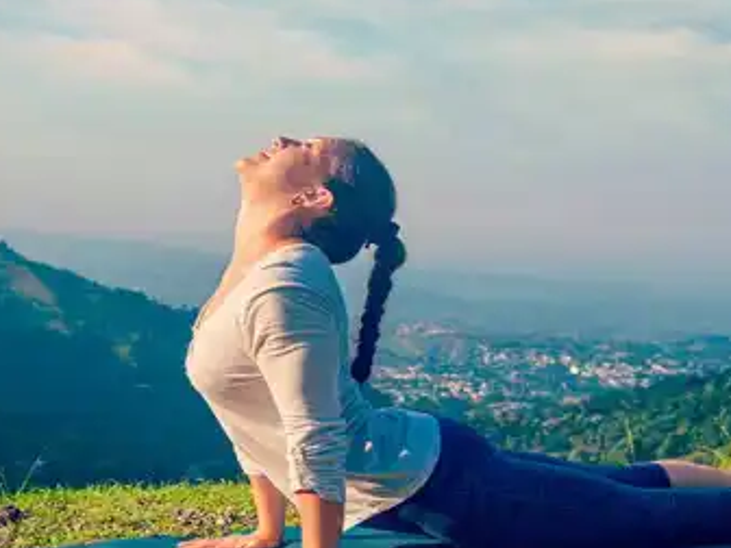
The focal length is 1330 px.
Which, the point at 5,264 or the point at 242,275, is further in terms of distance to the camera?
the point at 5,264

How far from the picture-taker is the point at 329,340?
4017mm

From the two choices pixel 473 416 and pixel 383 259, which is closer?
pixel 383 259

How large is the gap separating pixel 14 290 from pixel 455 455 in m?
15.6

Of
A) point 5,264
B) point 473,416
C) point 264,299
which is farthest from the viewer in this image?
point 5,264

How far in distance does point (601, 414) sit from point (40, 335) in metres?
8.66

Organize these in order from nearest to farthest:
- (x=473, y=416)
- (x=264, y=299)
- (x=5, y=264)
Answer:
(x=264, y=299) < (x=473, y=416) < (x=5, y=264)

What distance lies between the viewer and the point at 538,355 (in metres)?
14.5

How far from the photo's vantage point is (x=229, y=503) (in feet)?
21.3

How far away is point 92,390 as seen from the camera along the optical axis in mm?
16165

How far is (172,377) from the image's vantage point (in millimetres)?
16796

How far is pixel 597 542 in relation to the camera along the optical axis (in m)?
4.44

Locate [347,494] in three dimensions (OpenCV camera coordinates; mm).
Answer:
(-60, 732, 4423)

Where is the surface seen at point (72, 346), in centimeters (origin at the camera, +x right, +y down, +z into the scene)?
(-374, 93, 1724)

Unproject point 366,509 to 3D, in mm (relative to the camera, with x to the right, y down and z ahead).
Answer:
(5, 775, 4381)

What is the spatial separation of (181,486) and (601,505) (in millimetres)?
3567

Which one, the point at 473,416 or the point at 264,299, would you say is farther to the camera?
the point at 473,416

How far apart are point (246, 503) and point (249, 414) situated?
2.16 metres

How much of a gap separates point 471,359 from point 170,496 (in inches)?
295

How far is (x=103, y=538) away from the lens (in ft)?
18.7

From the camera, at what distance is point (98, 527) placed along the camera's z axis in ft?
19.4

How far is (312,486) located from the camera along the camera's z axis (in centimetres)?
397

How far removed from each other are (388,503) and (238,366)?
0.67 meters
